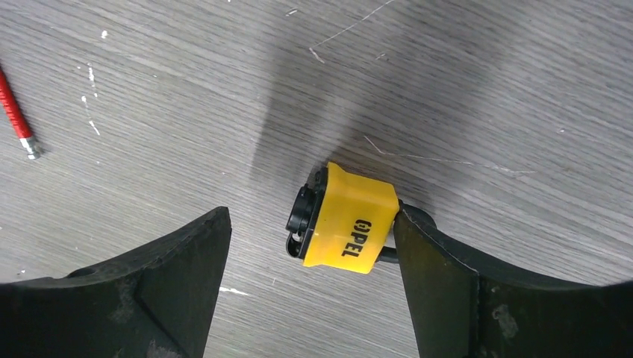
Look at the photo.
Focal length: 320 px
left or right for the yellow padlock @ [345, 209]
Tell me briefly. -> The yellow padlock @ [345, 209] lies to the gripper's right.
